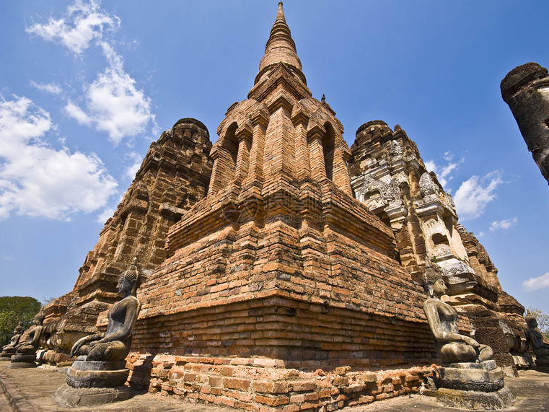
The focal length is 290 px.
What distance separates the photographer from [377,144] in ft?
39.2

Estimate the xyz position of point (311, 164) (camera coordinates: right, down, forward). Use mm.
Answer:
(851, -972, 6701)

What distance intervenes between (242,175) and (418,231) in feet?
20.4

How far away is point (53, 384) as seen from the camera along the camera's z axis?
5357 millimetres

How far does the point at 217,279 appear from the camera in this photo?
4.35 metres

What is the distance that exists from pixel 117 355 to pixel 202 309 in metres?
1.48

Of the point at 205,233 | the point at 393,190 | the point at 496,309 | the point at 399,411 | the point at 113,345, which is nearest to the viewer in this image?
the point at 399,411

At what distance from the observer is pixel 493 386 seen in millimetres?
3904

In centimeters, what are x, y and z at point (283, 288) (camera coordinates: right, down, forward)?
(11, 100, 349)

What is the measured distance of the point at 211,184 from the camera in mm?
7033

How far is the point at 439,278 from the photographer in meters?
5.33

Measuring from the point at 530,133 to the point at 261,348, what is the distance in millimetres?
7259

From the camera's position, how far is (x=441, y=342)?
462 centimetres

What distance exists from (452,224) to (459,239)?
34.0 inches

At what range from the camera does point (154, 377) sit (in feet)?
14.7

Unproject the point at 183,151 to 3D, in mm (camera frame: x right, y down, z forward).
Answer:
(-3954, -2362, 12669)

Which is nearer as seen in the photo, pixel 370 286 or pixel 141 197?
pixel 370 286

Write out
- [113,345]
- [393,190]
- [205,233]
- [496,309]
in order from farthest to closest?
[393,190], [496,309], [205,233], [113,345]

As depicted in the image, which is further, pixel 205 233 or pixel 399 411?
pixel 205 233

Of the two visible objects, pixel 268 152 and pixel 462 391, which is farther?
pixel 268 152

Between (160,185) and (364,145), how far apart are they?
8504 mm

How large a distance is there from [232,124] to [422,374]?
7158mm

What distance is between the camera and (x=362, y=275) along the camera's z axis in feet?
15.8
